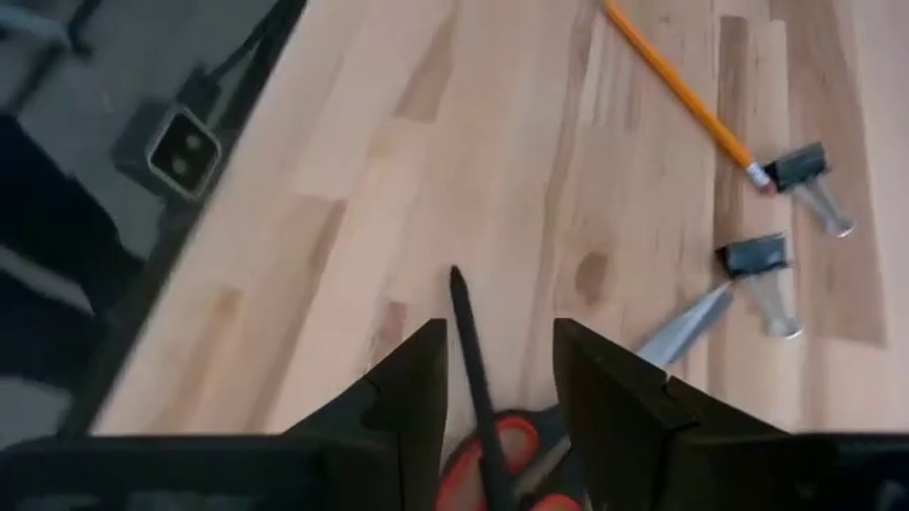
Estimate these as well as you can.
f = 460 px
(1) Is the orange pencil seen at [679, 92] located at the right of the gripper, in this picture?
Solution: yes
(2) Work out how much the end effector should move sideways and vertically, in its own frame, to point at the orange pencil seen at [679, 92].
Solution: 13.1 centimeters to the right, 5.0 centimeters up
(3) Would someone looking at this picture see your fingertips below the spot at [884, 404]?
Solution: no
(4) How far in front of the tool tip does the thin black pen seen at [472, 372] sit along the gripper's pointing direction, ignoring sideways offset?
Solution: 10.7 centimeters
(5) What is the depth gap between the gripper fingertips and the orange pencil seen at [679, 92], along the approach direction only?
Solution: 22.5 centimeters
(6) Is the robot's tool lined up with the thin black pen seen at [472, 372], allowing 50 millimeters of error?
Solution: no
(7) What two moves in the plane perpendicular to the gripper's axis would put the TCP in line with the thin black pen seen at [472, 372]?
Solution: 0.6 centimeters to the left, 8.5 centimeters down
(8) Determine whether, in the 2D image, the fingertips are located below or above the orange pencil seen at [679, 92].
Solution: below
